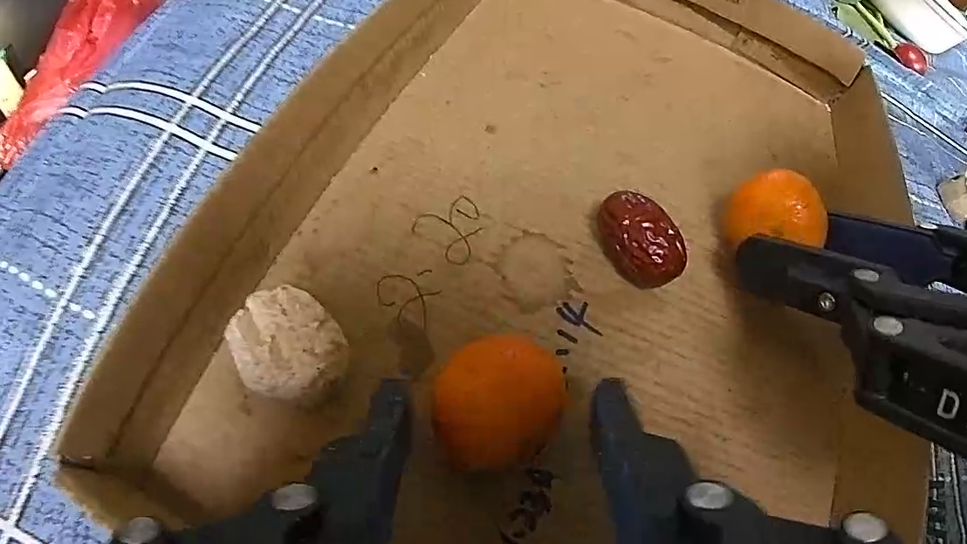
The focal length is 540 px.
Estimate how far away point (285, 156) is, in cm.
14.2
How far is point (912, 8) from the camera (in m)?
0.321
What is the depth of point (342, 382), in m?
0.133
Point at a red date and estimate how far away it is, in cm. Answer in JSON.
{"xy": [642, 238], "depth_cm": 15.3}
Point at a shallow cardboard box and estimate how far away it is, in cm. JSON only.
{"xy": [366, 72], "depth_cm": 17.0}
